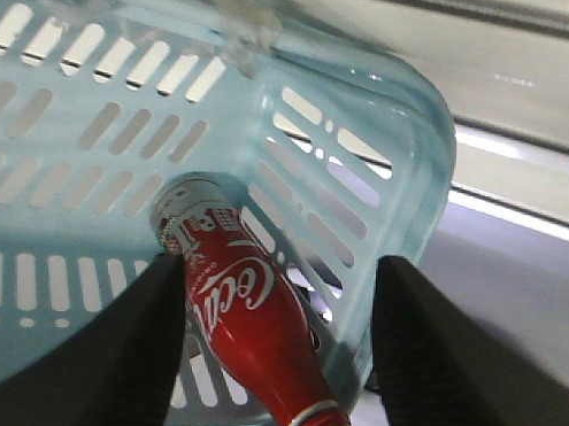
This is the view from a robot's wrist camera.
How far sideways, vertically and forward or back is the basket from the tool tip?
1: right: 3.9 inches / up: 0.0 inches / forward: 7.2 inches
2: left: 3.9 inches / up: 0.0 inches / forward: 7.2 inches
2
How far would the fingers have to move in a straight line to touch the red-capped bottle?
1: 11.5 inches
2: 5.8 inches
2
